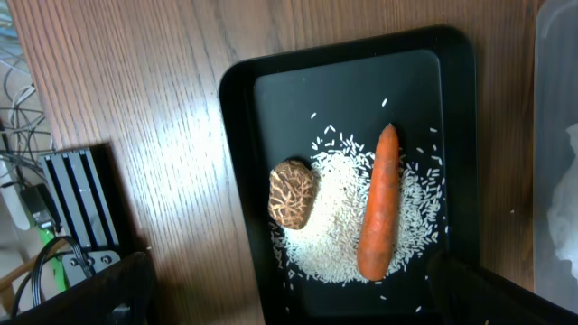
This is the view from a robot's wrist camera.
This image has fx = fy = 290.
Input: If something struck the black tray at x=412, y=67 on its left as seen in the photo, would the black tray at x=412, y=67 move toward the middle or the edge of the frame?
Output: the edge
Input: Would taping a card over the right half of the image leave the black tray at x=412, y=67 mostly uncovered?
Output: no
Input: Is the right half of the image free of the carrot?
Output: no
